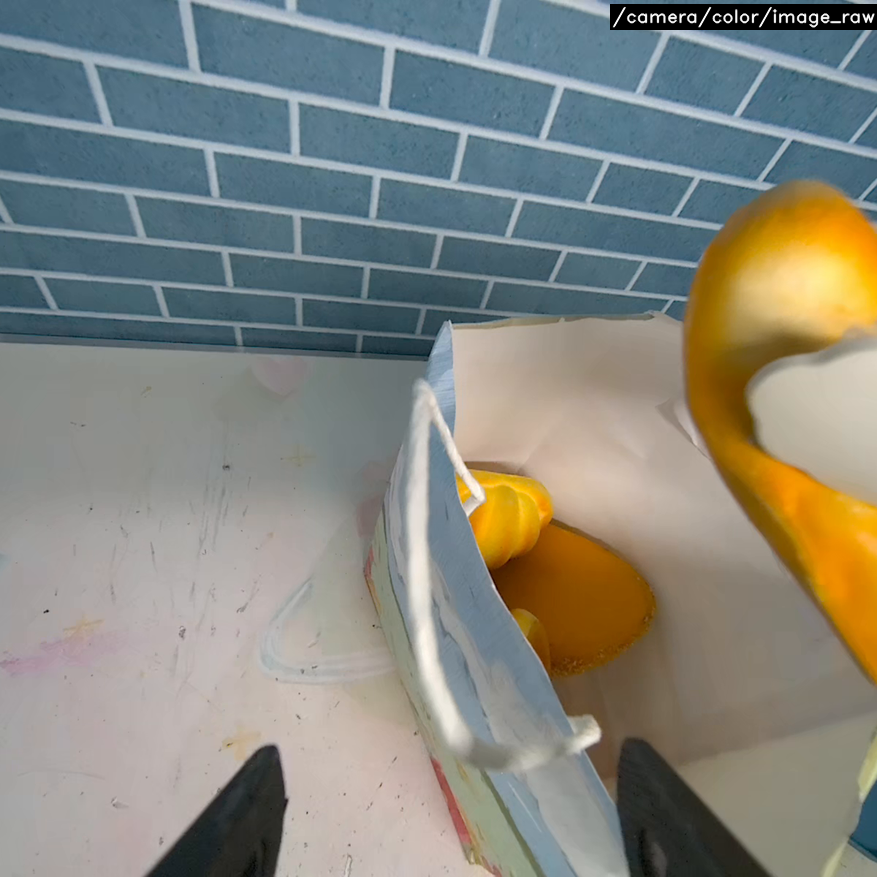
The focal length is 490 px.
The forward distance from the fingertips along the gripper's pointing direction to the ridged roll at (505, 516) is 0.181 m.
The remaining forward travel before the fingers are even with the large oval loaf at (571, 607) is 0.168 m.
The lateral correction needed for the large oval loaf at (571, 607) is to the right.
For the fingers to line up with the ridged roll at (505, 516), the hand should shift 0.035 m to the right.
